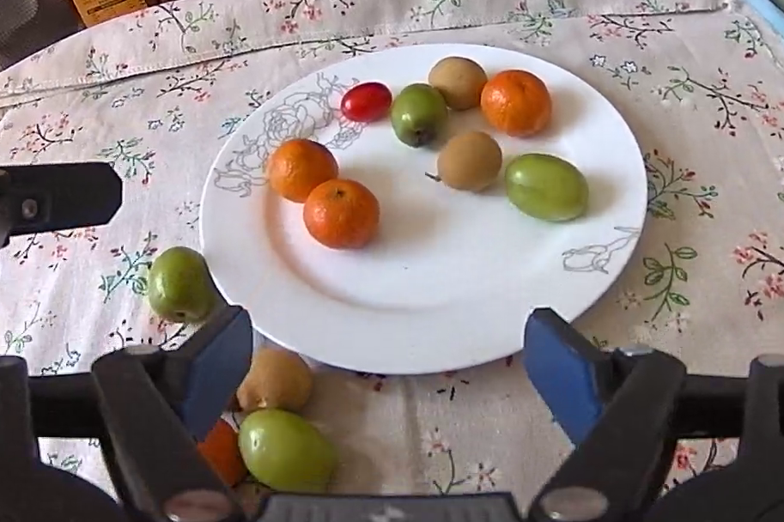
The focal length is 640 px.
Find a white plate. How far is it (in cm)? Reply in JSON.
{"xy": [455, 279], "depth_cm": 25.6}
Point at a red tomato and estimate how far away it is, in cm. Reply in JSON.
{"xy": [367, 100], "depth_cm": 32.5}
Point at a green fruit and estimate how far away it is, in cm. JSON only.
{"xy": [180, 283], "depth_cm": 25.5}
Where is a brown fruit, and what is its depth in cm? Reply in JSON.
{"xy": [275, 379], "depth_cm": 21.6}
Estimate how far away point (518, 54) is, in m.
0.34
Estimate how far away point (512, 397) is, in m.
0.22
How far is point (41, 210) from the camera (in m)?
0.17
